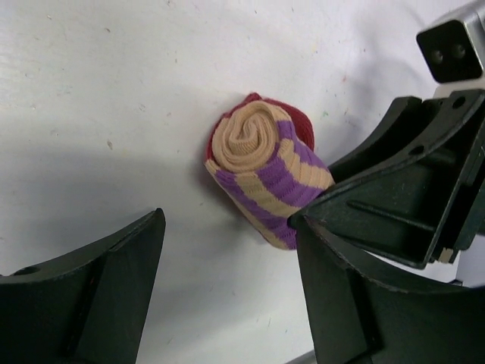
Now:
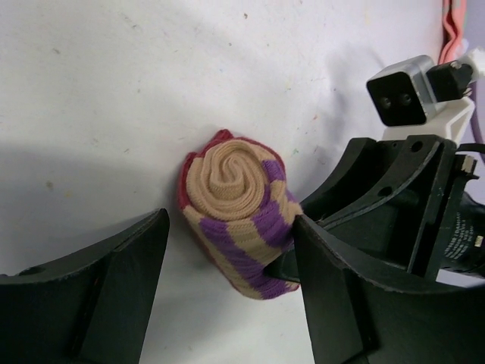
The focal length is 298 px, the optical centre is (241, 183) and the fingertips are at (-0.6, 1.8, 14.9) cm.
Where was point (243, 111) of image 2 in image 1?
[272, 75]
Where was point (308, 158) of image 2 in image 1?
[338, 121]
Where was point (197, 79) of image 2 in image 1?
[226, 47]
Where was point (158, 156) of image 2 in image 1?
[194, 119]
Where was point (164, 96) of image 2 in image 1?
[197, 64]
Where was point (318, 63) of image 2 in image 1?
[345, 24]
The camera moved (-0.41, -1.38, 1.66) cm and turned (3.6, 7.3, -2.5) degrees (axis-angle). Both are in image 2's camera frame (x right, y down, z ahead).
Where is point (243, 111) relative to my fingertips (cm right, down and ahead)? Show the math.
In image 1: (272, 75)
Lens distortion: small
Without the rotation = (272, 75) rotated by (-3.6, -7.3, 2.5) degrees = (238, 97)
Shift in y = 97 − 111 = -14 px
Pixels from centre = 97 − 183 = -86 px
Depth = (focal length × move down − pixels from centre × move ahead) ÷ shift = (298 × (-1.38) − (-86) × 1.66) ÷ (-14) = (-411.24 − (-142.76)) ÷ (-14) = -268.48 ÷ (-14) = 19.2 cm
Right of the camera = (x − centre x) × depth ÷ focal length = (243 − 241) × 19.2 ÷ 298 = 0.1 cm
Down from the camera = (y − centre y) × depth ÷ focal length = (111 − 183) × 19.2 ÷ 298 = -4.6 cm
Offset = (right, down, depth) − fingertips = (0.1, -4.6, 19.2) − (-0.6, 1.8, 14.9) = (0.7, -6.4, 4.3) cm
Between the fingers? no
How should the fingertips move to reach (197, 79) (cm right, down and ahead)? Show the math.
In image 1: (226, 47)
Lens distortion: small
Without the rotation = (226, 47) rotated by (-3.6, -7.3, 2.5) degrees = (194, 66)
Shift in y = 66 − 79 = -13 px
Pixels from centre = 66 − 183 = -117 px
Depth = (focal length × move down − pixels from centre × move ahead) ÷ shift = (298 × (-1.38) − (-117) × 1.66) ÷ (-13) = (-411.24 − (-194.22)) ÷ (-13) = -217.02 ÷ (-13) = 16.7 cm
Right of the camera = (x − centre x) × depth ÷ focal length = (197 − 241) × 16.7 ÷ 298 = -2.5 cm
Down from the camera = (y − centre y) × depth ÷ focal length = (79 − 183) × 16.7 ÷ 298 = -5.8 cm
Offset = (right, down, depth) − fingertips = (-2.5, -5.8, 16.7) − (-0.6, 1.8, 14.9) = (-1.9, -7.6, 1.8) cm
Between the fingers? no
